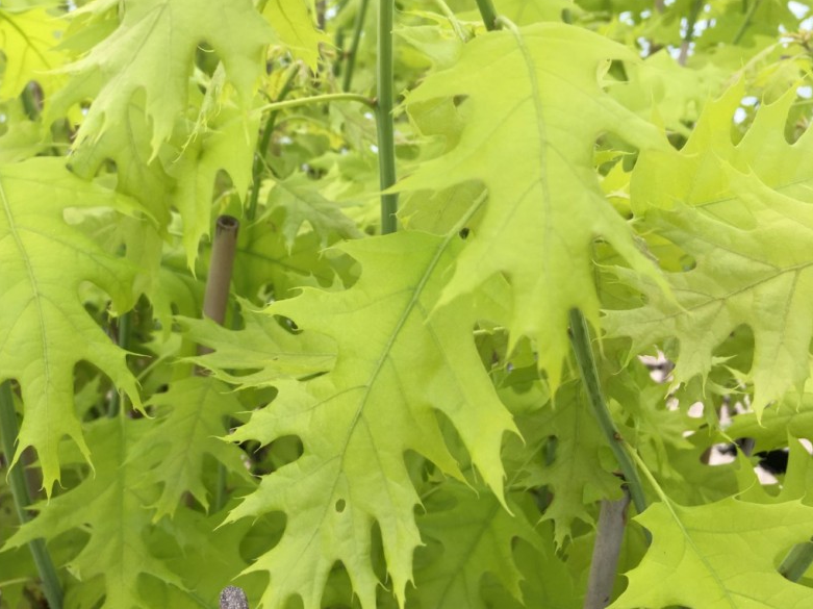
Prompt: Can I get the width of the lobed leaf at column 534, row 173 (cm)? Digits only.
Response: 10.7

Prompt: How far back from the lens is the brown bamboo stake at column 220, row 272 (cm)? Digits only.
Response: 82.8

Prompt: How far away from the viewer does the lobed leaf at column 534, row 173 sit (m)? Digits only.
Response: 0.560

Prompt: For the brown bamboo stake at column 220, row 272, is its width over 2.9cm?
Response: no

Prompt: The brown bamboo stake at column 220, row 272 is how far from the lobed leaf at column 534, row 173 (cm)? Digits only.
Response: 30.6

